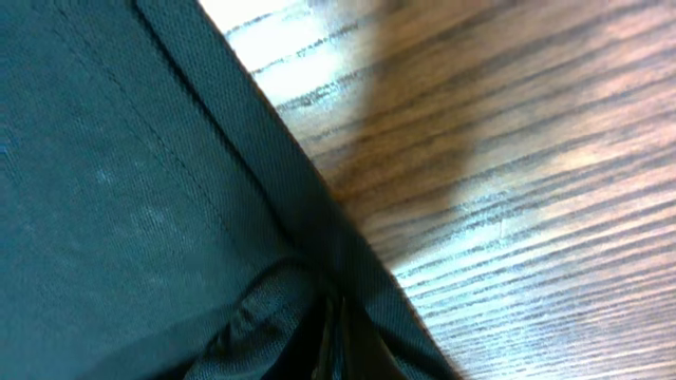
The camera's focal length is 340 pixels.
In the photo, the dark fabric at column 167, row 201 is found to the left of the gripper.
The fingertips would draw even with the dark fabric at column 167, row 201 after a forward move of 0.8 centimetres.
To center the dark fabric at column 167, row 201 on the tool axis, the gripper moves 4.4 centimetres left and 3.1 centimetres up.
